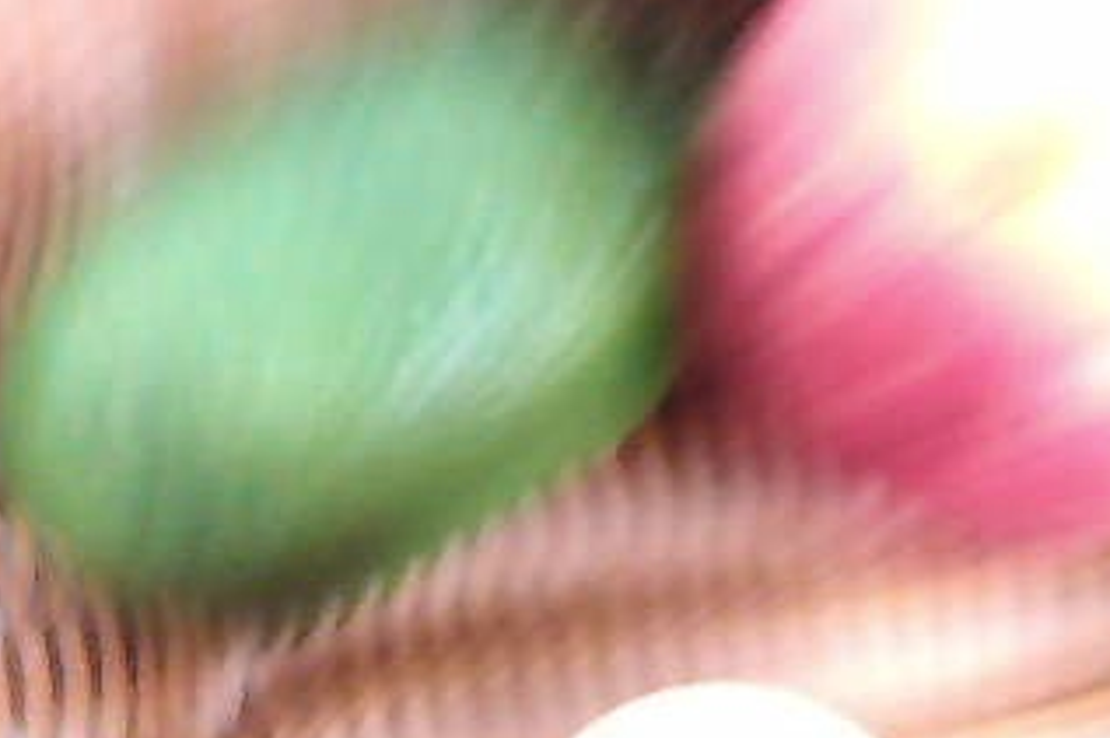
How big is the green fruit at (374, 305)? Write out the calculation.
Real size: about 8.3 cm
Edges: (21, 509), (679, 130)
Size in pixels = sqrt((679 - 21)^2 + (509 - 130)^2) = 759 px
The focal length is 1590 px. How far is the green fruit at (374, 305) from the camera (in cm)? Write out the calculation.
Depth = focal length * real size / size in pixels = 1590 * 8.3 / 759 = 17.4 cm
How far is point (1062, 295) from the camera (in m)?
0.14
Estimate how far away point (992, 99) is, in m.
0.15
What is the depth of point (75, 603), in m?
0.19
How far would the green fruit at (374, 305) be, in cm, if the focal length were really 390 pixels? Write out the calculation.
Depth = focal length * real size / size in pixels = 390 * 8.3 / 759 = 4.3 cm
